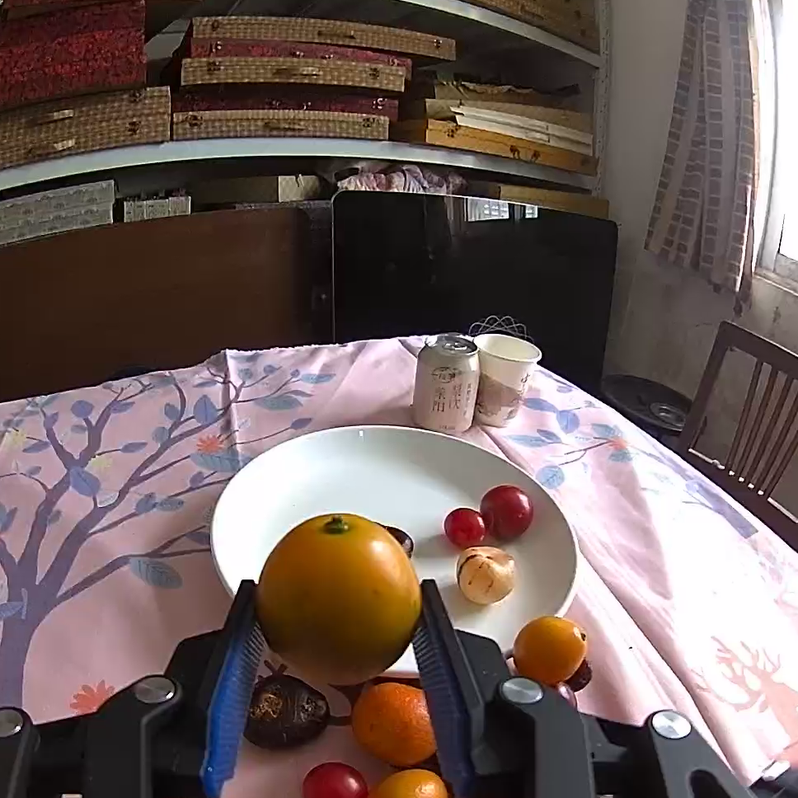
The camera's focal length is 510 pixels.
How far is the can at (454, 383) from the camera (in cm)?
50.2
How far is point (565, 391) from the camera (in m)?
0.583
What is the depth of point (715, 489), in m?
0.420
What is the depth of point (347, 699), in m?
0.264
